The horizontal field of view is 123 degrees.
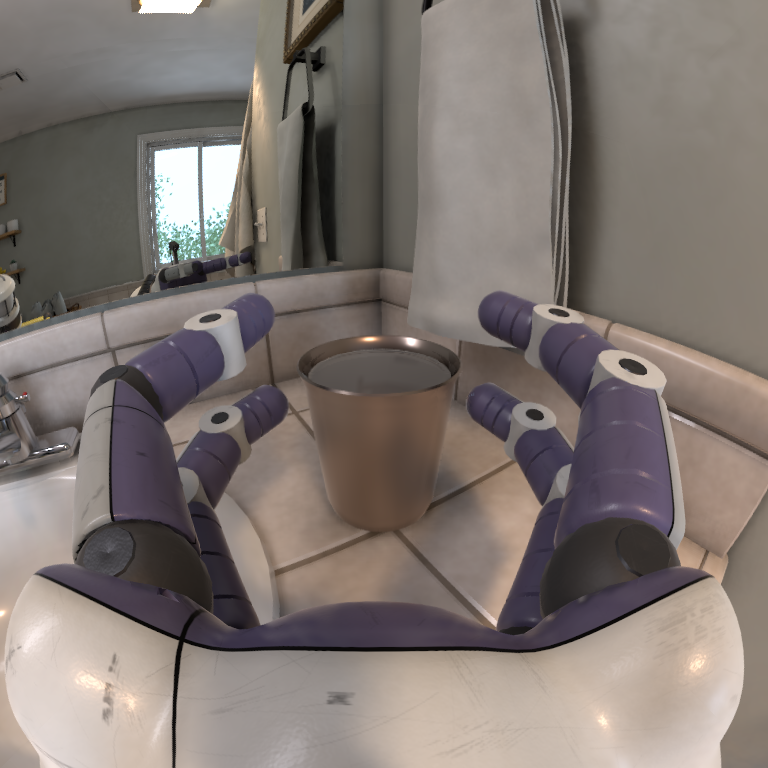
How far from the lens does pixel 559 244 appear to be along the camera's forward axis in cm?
23.5

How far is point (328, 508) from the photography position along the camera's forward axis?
0.876ft

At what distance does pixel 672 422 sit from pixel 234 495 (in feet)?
1.181

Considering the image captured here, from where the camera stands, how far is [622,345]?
0.234 meters

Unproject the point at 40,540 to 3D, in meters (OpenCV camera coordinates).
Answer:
(-0.380, 0.173, 0.234)

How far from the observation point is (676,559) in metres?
0.045

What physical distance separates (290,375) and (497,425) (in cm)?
36.0

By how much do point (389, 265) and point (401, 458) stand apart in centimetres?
37.2

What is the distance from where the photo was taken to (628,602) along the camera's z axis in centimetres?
3.6

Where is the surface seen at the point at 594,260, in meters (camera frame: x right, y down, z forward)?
(0.176, -0.104, 0.251)

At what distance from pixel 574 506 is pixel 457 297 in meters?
0.243

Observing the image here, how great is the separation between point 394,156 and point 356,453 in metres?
0.426

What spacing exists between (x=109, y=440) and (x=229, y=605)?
0.066 m

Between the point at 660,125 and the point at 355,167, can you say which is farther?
the point at 355,167

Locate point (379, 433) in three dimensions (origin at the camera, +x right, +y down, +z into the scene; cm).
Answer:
(-0.3, 2.8, 19.9)

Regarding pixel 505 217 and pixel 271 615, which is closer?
pixel 271 615

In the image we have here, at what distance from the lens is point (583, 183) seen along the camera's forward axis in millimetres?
235

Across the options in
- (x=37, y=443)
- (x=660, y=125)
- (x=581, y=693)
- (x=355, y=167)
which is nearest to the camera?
(x=581, y=693)

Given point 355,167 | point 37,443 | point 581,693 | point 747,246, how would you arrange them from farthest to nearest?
point 355,167, point 37,443, point 747,246, point 581,693

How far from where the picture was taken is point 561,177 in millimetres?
214

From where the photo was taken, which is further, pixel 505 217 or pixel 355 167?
pixel 355 167

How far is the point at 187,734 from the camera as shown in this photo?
22mm

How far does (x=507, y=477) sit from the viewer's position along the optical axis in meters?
0.298
